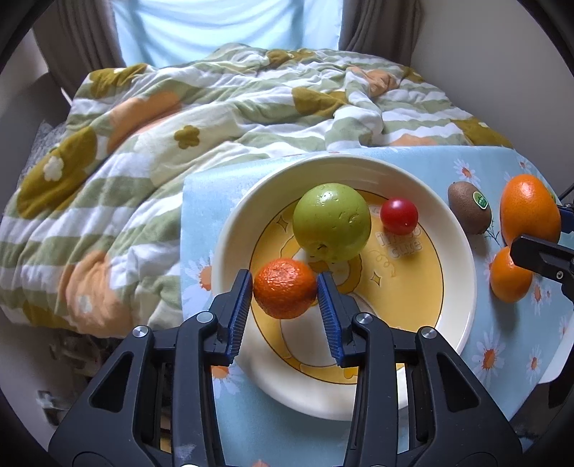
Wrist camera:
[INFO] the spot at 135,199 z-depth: 42.2 centimeters
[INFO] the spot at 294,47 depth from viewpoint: 105.7 centimeters
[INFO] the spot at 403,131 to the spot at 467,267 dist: 53.9 centimeters
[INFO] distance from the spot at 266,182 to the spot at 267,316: 9.7 centimeters
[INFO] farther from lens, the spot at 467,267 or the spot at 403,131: the spot at 403,131
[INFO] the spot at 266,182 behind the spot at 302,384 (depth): 5.5 centimeters
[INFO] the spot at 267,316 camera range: 14.2 centimeters
